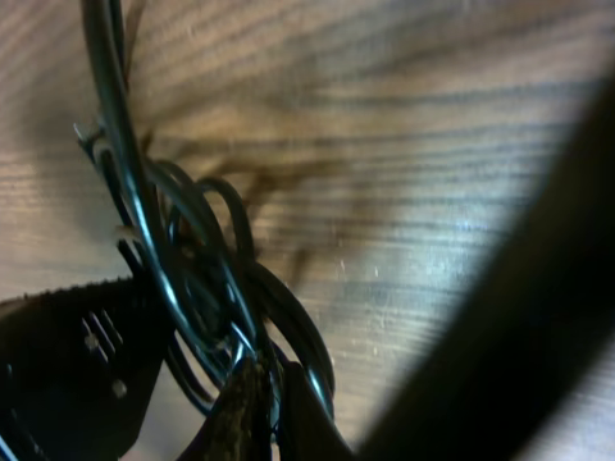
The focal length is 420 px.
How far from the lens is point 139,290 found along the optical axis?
0.175 meters

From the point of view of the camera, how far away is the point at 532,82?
4.08 inches

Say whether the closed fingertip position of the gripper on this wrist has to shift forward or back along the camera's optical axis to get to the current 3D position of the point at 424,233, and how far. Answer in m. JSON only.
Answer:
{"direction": "forward", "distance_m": 0.043}

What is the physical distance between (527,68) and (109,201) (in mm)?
178

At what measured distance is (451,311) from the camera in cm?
15.0

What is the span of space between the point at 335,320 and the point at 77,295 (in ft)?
0.331

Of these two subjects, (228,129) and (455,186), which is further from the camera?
(228,129)

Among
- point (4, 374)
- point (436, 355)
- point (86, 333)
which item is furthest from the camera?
point (436, 355)

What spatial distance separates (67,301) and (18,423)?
45mm

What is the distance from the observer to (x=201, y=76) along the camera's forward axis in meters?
0.139

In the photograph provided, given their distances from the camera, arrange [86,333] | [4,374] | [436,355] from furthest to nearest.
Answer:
1. [436,355]
2. [86,333]
3. [4,374]

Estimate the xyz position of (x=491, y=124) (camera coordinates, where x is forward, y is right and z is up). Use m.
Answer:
(0.112, 0.048, 0.028)

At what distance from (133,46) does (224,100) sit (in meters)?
0.040

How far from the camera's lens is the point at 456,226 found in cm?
13.2

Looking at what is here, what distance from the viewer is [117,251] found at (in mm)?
216

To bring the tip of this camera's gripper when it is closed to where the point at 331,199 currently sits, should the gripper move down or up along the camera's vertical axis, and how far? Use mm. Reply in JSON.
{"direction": "up", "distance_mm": 45}

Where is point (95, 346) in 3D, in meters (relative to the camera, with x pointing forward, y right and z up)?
(0.142, -0.075, -0.041)

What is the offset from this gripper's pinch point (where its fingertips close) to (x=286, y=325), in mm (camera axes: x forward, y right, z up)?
(43, -1, 3)

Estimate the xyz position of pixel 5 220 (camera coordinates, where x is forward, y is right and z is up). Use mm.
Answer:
(251, -192, 6)

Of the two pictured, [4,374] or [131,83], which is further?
[131,83]

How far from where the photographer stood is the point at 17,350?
109 millimetres

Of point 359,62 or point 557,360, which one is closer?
point 359,62

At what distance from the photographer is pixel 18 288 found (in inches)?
11.75

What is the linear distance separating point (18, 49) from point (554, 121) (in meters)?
0.199

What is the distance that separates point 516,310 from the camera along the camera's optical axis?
0.139 m

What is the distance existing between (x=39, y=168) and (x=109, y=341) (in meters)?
0.113

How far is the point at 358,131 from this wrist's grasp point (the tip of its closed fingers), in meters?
0.076
